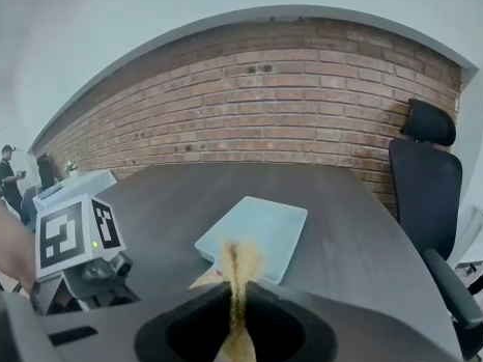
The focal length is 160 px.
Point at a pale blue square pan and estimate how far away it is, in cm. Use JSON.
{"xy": [273, 225], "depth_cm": 34.9}
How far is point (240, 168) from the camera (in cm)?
71.3
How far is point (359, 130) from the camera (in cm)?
56.6
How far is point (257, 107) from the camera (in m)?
0.648
